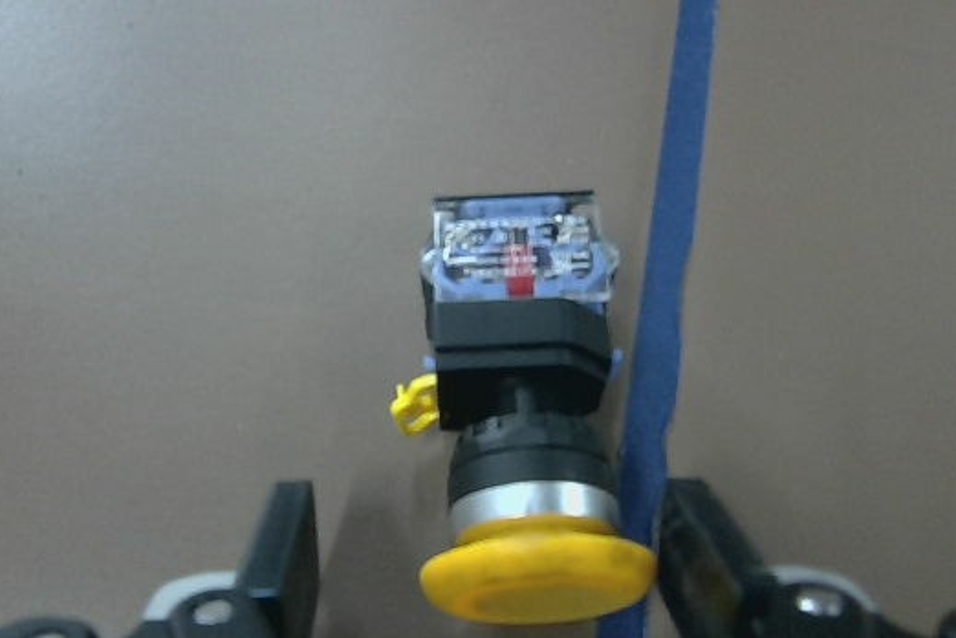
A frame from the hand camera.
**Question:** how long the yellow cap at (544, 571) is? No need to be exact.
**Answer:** My estimate is 36 millimeters.

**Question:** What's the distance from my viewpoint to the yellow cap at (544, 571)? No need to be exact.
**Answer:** 128 millimeters.

